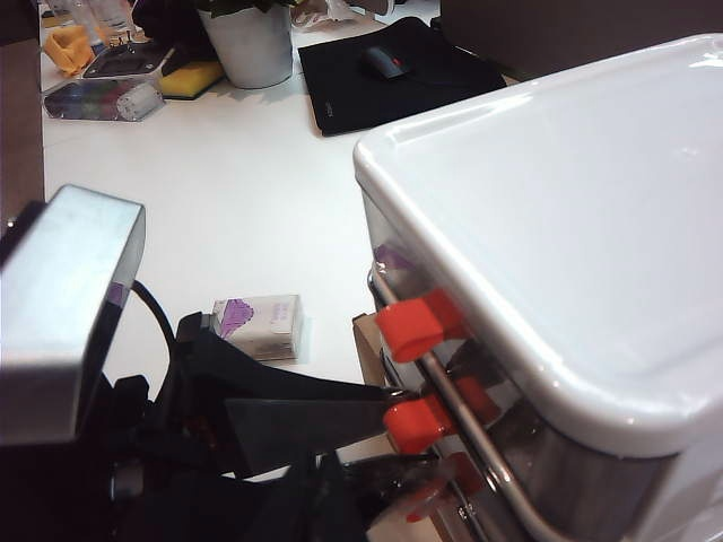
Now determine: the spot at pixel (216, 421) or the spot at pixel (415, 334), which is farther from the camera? spot at pixel (216, 421)
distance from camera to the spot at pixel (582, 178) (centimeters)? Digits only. 15
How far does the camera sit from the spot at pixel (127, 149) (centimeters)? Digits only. 80
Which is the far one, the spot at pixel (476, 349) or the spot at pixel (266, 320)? spot at pixel (266, 320)
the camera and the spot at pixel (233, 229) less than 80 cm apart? yes
